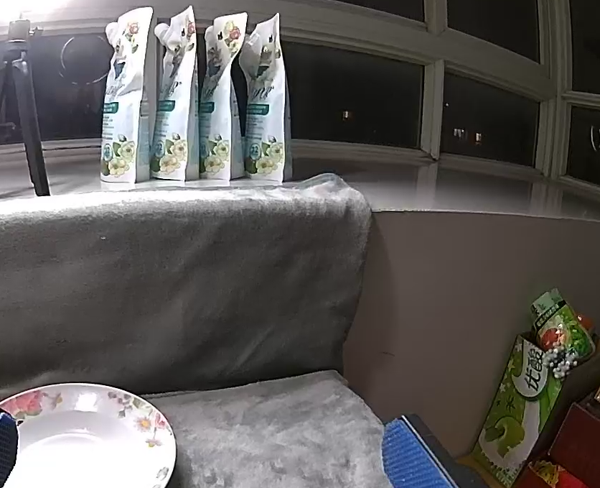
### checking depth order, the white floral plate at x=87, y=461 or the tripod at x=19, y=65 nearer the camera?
the white floral plate

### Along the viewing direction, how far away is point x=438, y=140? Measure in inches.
55.2 in

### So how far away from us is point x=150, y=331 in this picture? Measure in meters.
0.393 m

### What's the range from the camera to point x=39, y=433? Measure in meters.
0.305 m

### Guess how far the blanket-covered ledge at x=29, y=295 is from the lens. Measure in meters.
0.333 m

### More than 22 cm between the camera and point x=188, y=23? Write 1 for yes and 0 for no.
1

